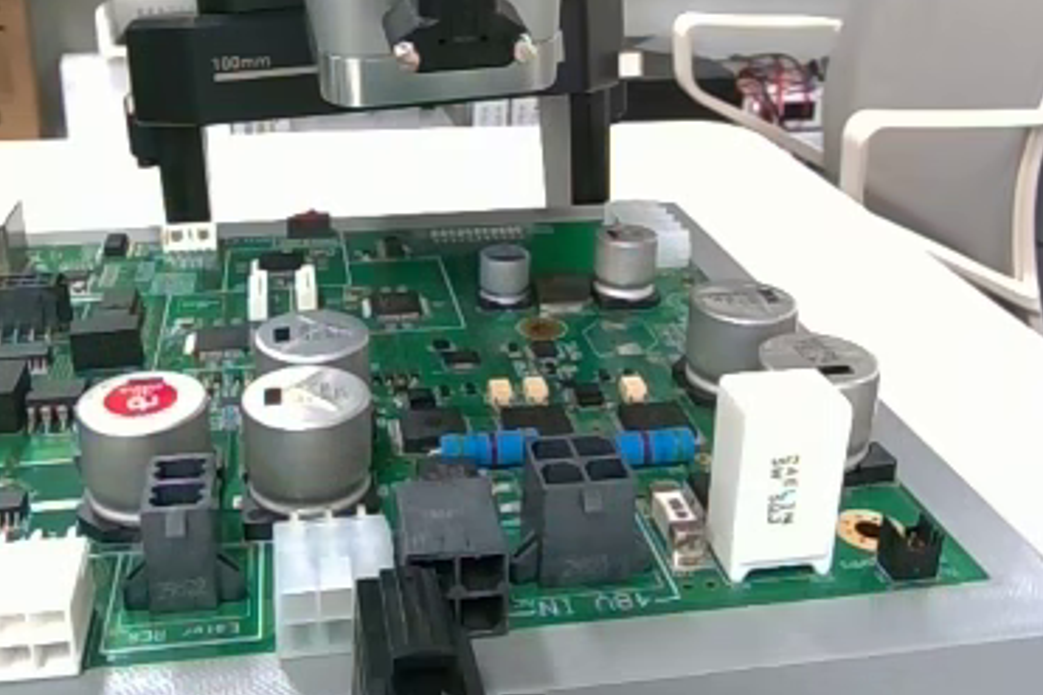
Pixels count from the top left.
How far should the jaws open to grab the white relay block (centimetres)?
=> Around 1.8cm, I'd say.
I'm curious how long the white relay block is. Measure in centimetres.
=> I'd put the white relay block at 2.8cm.
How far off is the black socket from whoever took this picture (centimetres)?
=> I'd say 14.7cm.
